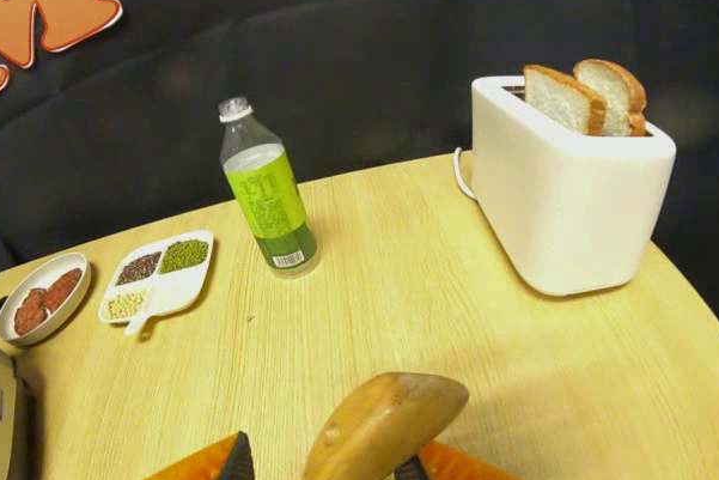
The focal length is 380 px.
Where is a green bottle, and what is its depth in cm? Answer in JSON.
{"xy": [267, 190], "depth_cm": 32.2}
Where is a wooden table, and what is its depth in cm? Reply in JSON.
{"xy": [506, 382], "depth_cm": 24.5}
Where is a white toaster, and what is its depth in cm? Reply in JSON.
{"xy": [566, 190], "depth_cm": 21.2}
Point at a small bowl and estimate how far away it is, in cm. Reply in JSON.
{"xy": [41, 298], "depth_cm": 48.2}
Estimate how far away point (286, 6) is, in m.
0.38
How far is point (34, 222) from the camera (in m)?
0.61
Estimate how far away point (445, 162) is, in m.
0.51
